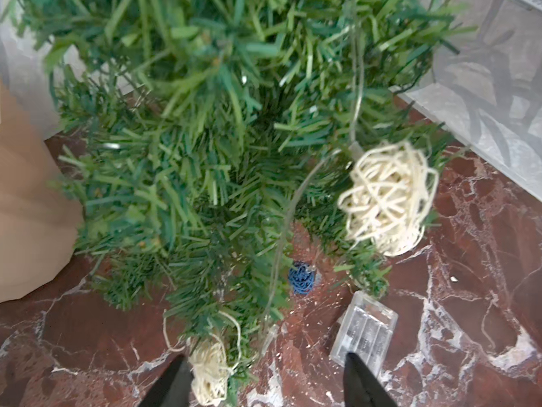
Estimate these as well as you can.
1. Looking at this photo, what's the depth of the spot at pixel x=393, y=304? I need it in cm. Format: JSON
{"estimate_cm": 36}
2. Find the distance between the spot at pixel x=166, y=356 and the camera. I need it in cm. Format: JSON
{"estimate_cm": 32}
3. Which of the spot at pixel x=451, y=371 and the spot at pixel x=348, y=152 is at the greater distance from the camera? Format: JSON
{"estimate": "spot at pixel x=451, y=371"}
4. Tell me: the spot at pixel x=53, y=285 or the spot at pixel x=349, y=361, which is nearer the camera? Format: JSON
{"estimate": "spot at pixel x=349, y=361"}
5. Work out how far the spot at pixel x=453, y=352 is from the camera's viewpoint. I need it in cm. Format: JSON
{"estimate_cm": 34}
